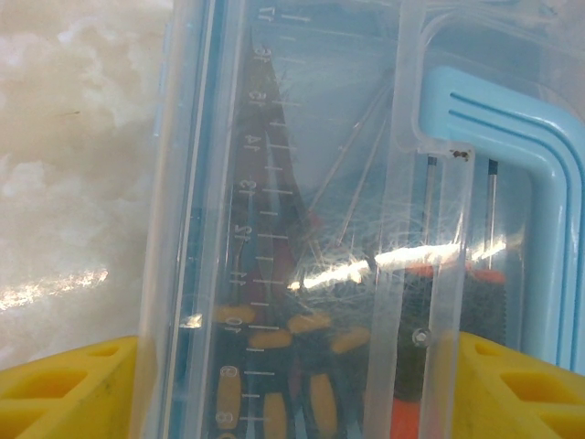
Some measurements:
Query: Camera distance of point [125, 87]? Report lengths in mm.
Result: That's 186 mm.
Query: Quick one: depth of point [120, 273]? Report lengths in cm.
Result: The camera is 18.5 cm from point [120, 273].
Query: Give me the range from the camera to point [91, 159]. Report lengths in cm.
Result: Depth: 18.1 cm.
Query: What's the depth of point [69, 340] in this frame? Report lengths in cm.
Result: Its depth is about 17.8 cm.
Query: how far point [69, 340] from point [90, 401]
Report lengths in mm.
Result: Roughly 142 mm.
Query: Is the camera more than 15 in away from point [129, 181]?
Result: no
